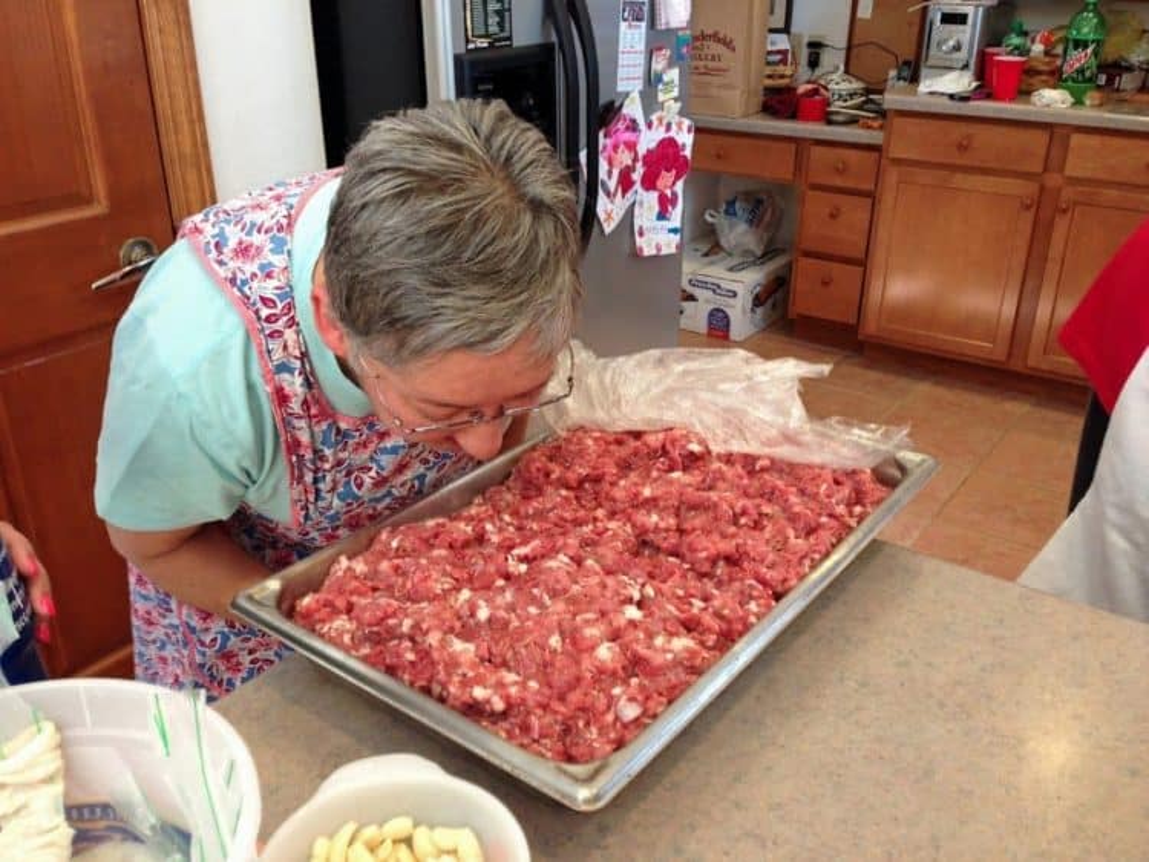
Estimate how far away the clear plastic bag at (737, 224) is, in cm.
412.1
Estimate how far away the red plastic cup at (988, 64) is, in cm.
330.5
